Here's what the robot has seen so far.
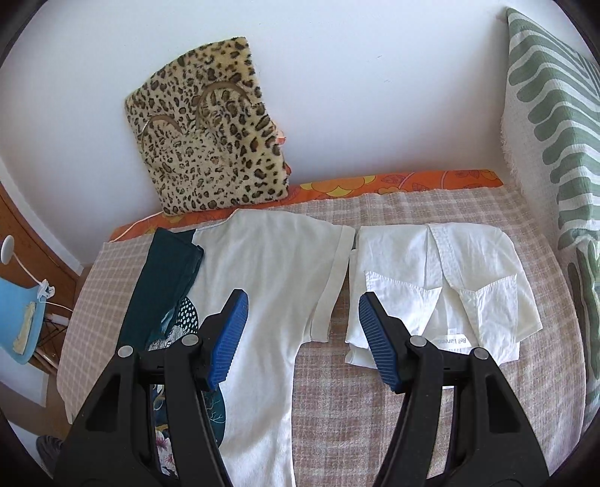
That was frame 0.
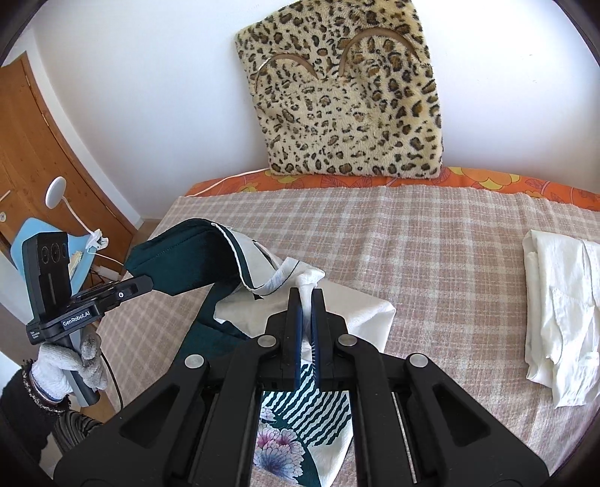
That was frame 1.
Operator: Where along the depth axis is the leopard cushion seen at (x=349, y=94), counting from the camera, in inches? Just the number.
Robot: 13.7
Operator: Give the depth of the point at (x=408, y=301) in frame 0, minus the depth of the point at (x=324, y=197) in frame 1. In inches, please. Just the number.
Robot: -7.2
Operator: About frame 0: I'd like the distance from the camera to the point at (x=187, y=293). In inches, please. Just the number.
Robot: 14.3
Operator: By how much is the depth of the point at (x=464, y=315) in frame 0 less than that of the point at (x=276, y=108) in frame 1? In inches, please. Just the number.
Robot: 8.5
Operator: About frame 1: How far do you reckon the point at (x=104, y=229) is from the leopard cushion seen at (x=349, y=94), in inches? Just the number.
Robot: 68.7
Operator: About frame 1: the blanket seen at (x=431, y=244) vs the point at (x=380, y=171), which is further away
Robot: point at (x=380, y=171)
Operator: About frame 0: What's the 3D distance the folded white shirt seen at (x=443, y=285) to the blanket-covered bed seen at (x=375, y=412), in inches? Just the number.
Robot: 6.5
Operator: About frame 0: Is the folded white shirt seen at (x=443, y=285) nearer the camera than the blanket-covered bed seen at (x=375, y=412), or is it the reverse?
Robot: blanket-covered bed
